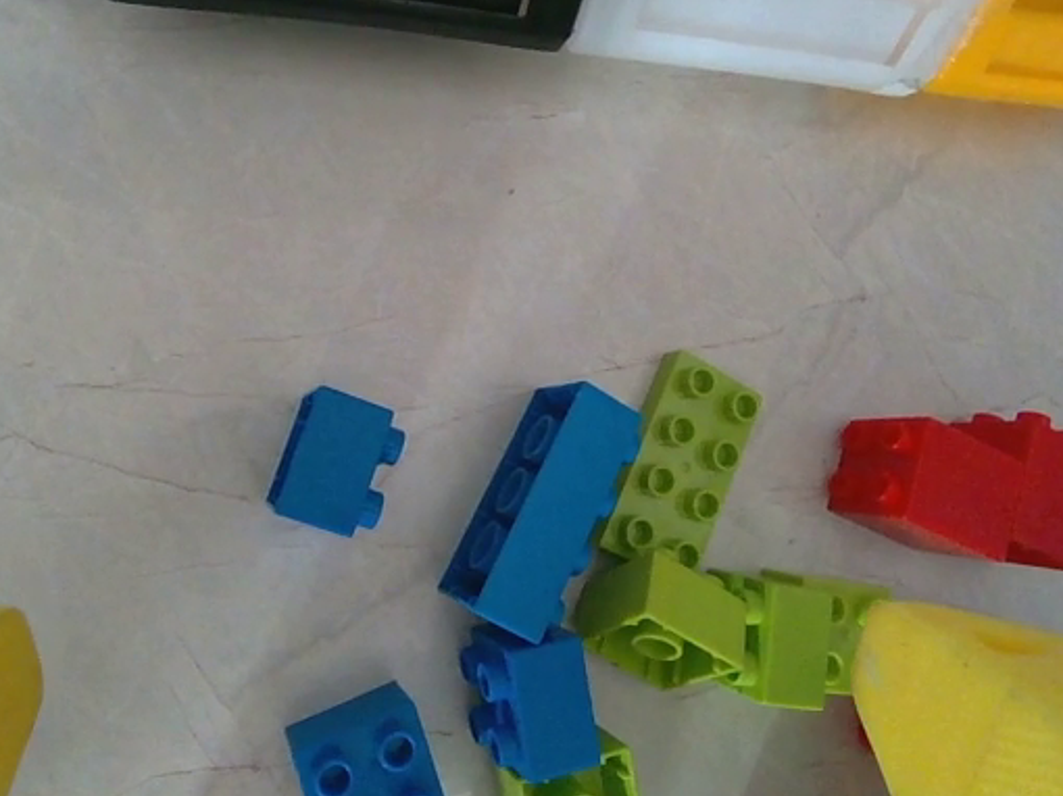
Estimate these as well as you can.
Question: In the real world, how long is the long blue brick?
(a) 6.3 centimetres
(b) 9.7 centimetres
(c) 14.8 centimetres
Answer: (a)

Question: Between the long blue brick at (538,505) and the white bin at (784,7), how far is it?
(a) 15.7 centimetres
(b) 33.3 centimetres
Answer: (a)

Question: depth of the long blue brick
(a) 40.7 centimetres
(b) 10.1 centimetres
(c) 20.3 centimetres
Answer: (c)

